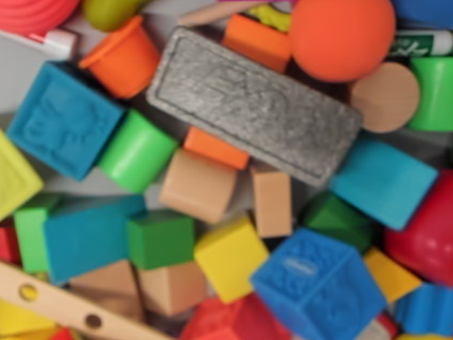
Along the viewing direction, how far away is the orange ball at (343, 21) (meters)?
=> Depth: 0.308 m.
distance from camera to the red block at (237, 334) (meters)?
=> Around 0.373 m.
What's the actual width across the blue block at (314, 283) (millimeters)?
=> Around 77 mm across.
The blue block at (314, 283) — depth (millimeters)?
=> I'd estimate 341 mm.
